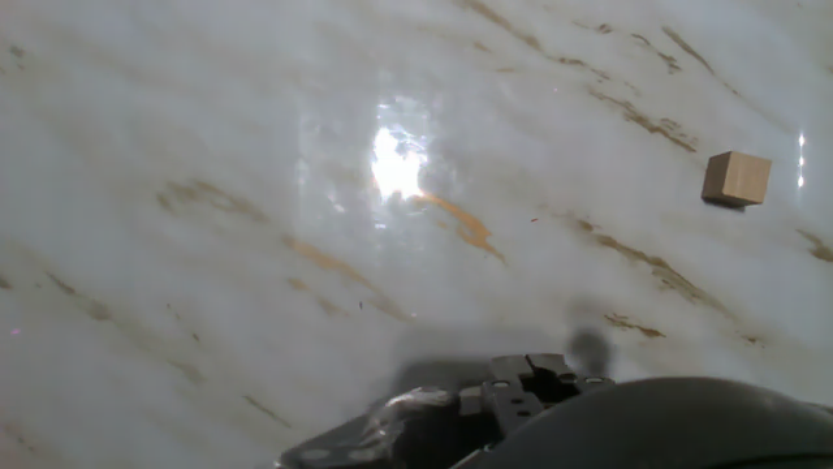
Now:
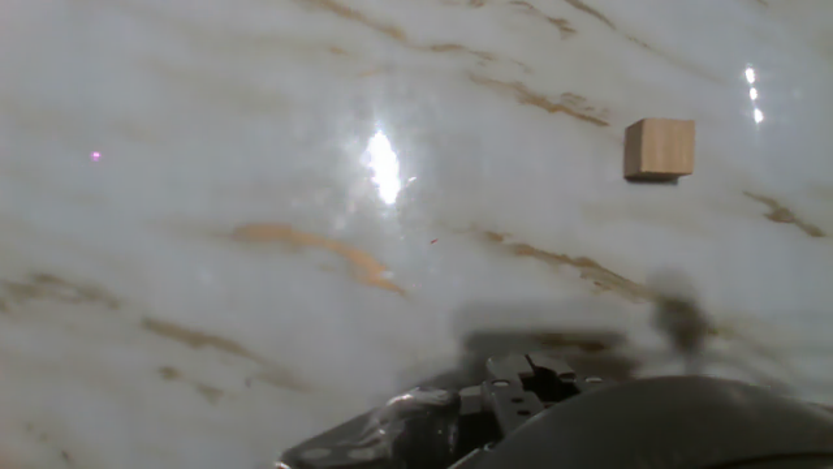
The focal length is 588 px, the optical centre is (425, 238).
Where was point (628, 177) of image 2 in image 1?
[705, 198]
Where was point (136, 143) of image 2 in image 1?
[303, 92]
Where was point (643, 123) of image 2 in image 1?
[730, 154]
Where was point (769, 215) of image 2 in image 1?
[813, 251]
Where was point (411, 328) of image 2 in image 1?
[502, 289]
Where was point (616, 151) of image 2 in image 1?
[698, 174]
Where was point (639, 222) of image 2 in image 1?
[707, 236]
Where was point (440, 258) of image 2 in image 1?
[537, 235]
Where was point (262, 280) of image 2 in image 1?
[386, 225]
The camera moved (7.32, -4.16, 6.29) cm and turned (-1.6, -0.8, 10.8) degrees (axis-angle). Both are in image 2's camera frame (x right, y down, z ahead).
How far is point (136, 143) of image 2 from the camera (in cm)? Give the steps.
Same point in image 1: (303, 92)
Lens distortion: small
Corrected for the turn = (303, 92) rotated by (1.6, 0.8, -10.8) degrees = (284, 100)
Shift in x = 284 − 136 = 148 px
Pixels from centre = 284 − 425 = -141 px
Depth = (focal length × move right − pixels from centre × move ahead) ÷ shift = (588 × 7.32 − (-141) × 6.29) ÷ 148 = (4304.16 − (-886.89)) ÷ 148 = 5191.05 ÷ 148 = 35.1 cm
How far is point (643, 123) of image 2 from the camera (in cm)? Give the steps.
Same point in image 1: (730, 154)
Lens distortion: small
Corrected for the turn = (730, 154) rotated by (1.6, 0.8, -10.8) degrees = (719, 79)
Shift in x = 719 − 643 = 76 px
Pixels from centre = 719 − 425 = 294 px
Depth = (focal length × move right − pixels from centre × move ahead) ÷ shift = (588 × 7.32 − 294 × 6.29) ÷ 76 = (4304.16 − 1849.26) ÷ 76 = 2454.9 ÷ 76 = 32.3 cm
